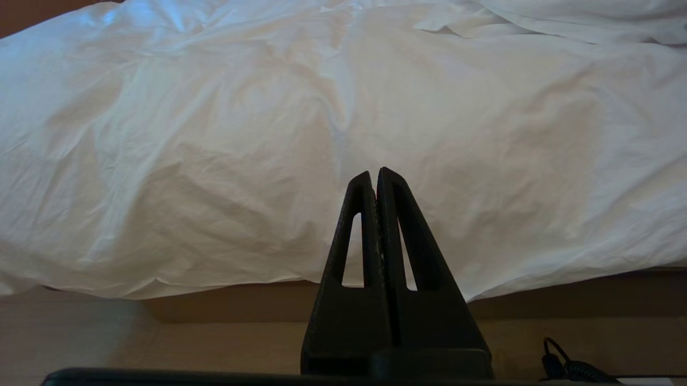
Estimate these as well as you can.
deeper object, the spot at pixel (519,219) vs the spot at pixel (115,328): spot at pixel (115,328)
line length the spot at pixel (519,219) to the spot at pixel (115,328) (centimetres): 99
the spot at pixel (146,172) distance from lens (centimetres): 41
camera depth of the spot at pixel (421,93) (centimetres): 40
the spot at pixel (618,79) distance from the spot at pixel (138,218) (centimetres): 56
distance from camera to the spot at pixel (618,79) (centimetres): 37
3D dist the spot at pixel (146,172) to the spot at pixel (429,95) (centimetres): 34
